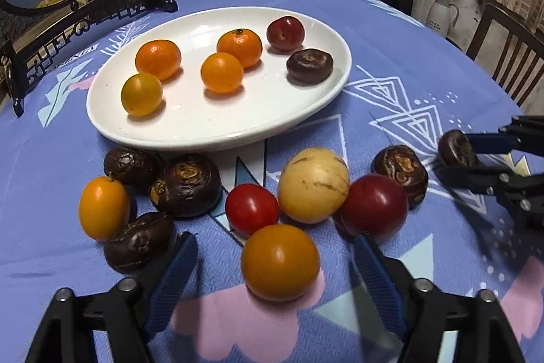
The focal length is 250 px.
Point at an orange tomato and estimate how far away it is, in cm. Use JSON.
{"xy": [279, 259], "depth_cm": 9.7}
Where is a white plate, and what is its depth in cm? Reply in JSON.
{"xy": [193, 121], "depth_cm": 18.2}
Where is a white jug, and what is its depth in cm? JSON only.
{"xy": [438, 20], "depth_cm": 91.8}
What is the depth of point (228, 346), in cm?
9.9
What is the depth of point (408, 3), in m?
1.102
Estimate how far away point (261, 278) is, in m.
0.096
